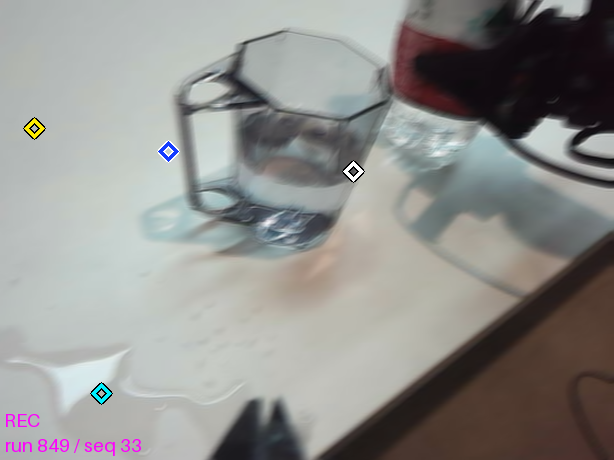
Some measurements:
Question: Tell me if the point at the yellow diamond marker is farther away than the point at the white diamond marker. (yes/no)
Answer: Yes

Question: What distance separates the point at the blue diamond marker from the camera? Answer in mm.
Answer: Depth: 349 millimeters.

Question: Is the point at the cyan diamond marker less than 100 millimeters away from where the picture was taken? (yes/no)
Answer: No

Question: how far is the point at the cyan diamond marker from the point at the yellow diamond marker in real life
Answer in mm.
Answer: That's roughly 204 millimeters.

